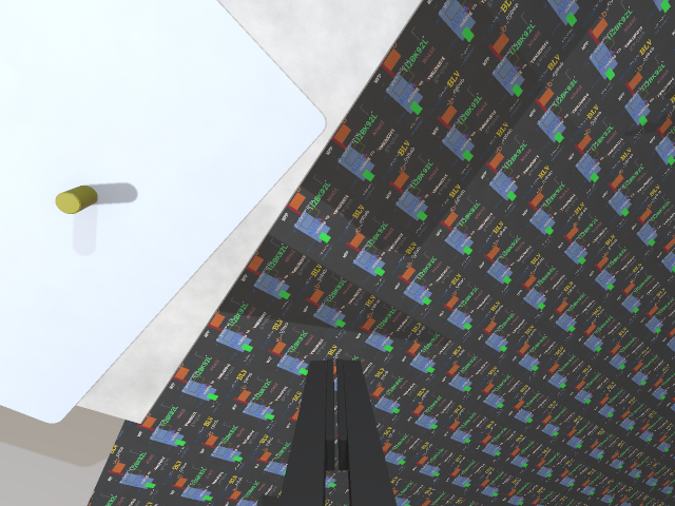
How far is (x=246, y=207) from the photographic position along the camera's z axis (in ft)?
1.235

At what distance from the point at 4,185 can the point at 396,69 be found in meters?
1.028

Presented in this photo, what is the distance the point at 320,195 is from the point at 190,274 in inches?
31.54

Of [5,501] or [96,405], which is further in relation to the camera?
[5,501]

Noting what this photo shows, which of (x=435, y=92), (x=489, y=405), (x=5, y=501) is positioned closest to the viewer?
(x=5, y=501)

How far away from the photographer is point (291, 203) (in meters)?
1.142

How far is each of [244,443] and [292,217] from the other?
104.6 cm

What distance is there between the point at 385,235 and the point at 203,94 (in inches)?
38.87

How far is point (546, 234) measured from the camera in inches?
55.95

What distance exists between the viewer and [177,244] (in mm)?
375

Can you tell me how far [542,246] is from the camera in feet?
4.720

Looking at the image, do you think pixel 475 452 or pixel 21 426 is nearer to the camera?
pixel 21 426

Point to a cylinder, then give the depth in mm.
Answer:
[76, 199], 305 mm

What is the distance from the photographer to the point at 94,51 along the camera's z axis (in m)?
0.299

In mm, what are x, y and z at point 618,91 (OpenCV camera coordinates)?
(1044, -601, 1250)

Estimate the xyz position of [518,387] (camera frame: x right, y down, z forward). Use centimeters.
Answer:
(93.7, 69.6, 174.2)

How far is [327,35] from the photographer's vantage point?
0.334m

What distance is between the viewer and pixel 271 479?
160.1 centimetres
